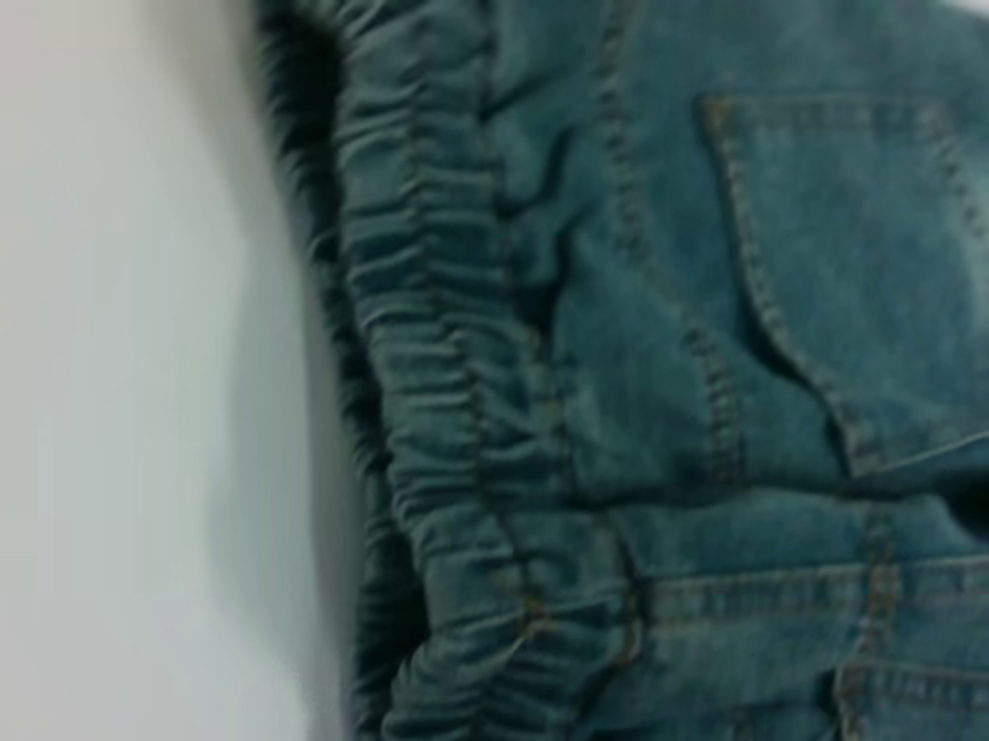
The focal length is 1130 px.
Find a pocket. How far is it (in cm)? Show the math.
Position in the image: (859, 221)
Edges: (828, 99), (912, 461)
Span in the image = sqrt((912 - 828)**2 + (461 - 99)**2) = 372 px
Actual span ~ 11.6 cm
Depth = focal length * actual span / span in the image = 1130 * 11.6 / 372 = 35.2 cm
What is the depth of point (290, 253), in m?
0.24
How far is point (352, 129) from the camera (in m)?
0.23
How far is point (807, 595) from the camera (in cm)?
24.9
